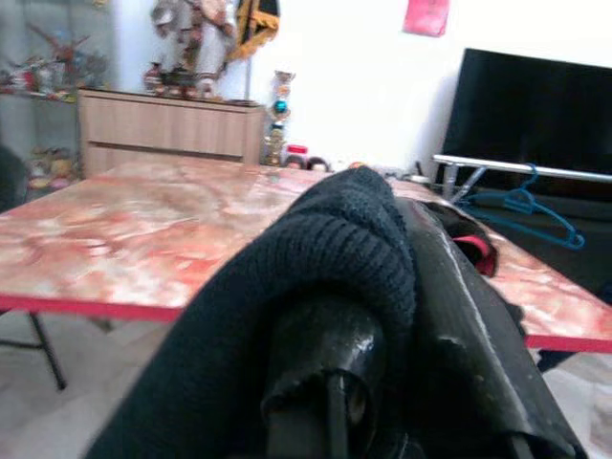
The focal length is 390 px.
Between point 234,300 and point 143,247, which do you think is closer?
point 234,300

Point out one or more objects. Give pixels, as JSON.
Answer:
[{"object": "dark TV", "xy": [531, 111]}]

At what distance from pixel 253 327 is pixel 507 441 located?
0.144ft

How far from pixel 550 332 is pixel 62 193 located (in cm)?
83.7

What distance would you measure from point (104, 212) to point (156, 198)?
0.415ft

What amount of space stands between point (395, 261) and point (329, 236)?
0.011m

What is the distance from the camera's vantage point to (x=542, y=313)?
51.3cm

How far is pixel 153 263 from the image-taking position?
50.3cm

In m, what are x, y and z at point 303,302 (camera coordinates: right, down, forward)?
(0.000, 0.012, 0.060)

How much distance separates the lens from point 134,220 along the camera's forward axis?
2.127ft

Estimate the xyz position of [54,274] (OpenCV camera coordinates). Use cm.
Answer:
(-28.8, 5.8, 44.1)

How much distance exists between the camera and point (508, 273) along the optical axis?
62.3cm

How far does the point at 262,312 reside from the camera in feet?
0.204

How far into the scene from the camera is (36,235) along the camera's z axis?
537mm

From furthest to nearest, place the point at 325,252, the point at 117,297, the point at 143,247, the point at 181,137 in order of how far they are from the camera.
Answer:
the point at 181,137, the point at 143,247, the point at 117,297, the point at 325,252

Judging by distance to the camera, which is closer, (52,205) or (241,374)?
(241,374)

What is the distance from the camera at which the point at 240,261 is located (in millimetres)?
66

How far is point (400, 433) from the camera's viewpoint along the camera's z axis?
66 mm
